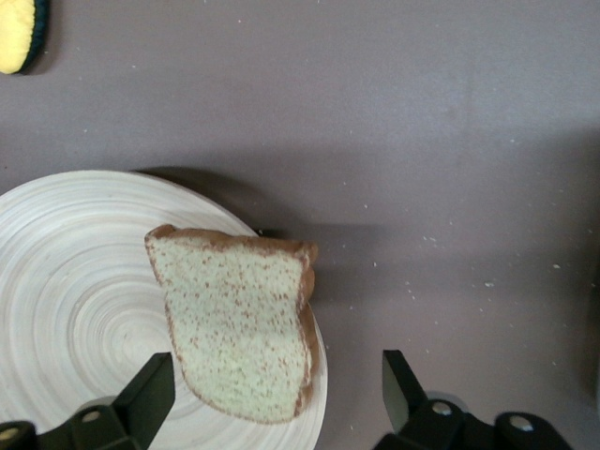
I need to center on the plate @ (x=82, y=313). Shift left or right?

Left.

fingertips to the plate @ (x=82, y=313), forward component along the gripper's axis only, in millimetres?

Approx. 130 mm.

Does the direction the gripper faces take it within 10 mm of the bread @ (x=238, y=291)? Return a boolean.

False

How deep is the bread @ (x=238, y=291) relative to the fingertips, in the gripper's pointing direction, in millimetres?

Approx. 63 mm.

